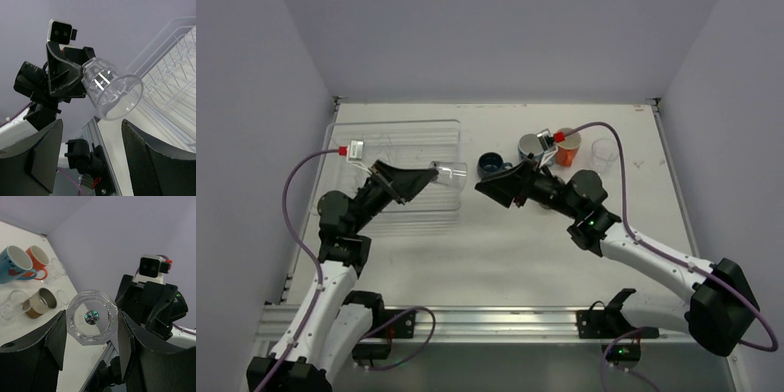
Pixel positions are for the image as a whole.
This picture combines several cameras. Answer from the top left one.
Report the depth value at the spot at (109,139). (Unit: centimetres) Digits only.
61.7
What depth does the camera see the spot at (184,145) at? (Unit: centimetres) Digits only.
39.5
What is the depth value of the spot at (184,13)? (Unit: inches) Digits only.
26.1
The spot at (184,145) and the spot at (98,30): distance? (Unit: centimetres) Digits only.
49.5
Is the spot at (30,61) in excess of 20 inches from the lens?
yes
